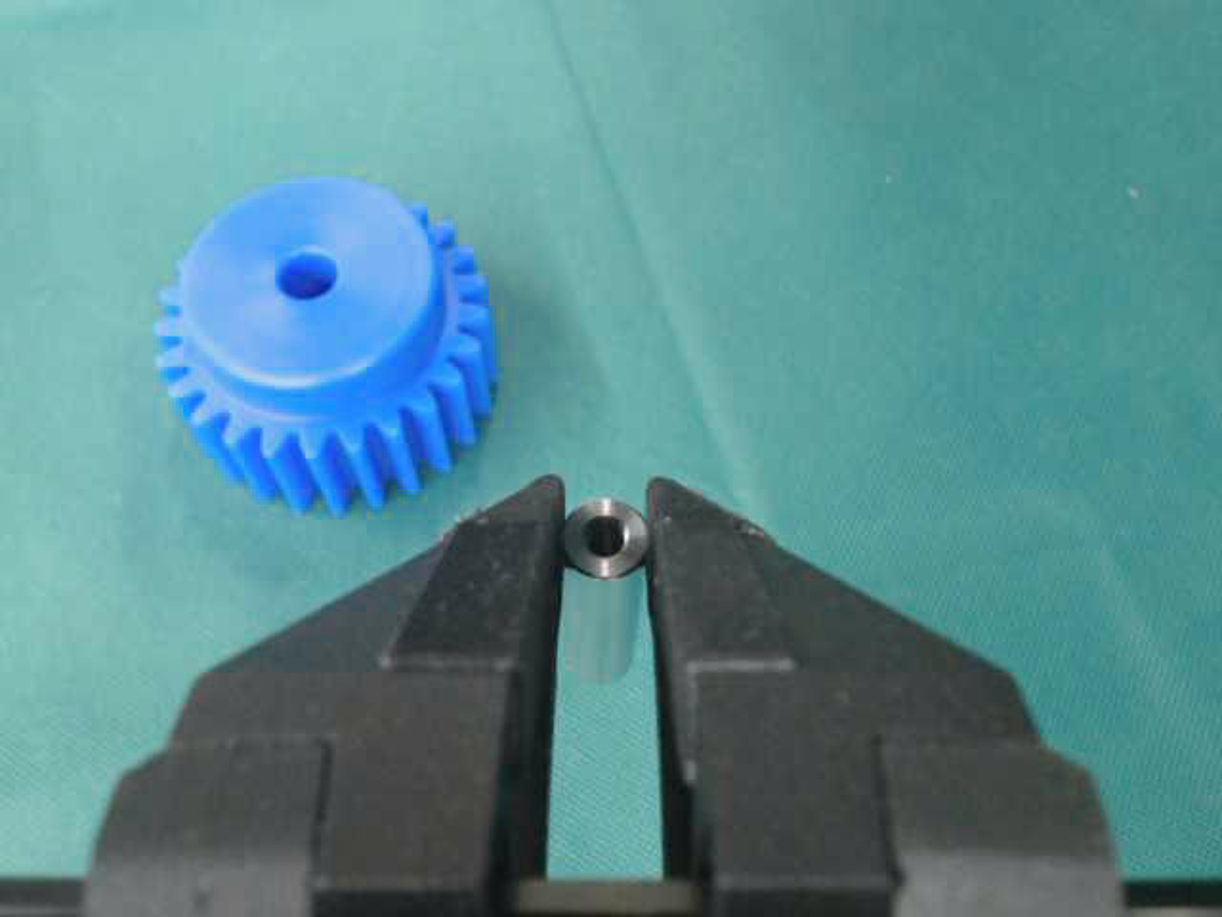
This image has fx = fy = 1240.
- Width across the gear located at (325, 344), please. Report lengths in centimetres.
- That'd be about 7.8cm.
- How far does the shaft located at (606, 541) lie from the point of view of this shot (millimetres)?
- About 145mm.
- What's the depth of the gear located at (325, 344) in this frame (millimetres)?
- 272mm.
